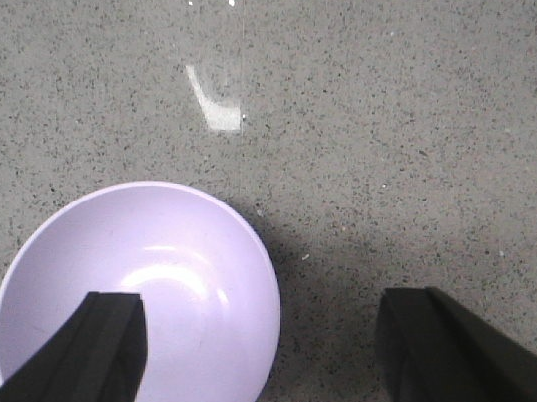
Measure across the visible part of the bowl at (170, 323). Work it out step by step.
Actual size ≈ 13.4 cm
Opposite edges: (22, 247), (268, 373)
Size in pixels = √((268 - 22)² + (373 - 247)²) = 276 px
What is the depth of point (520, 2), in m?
0.389
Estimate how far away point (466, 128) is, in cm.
34.7
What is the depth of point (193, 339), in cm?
27.2
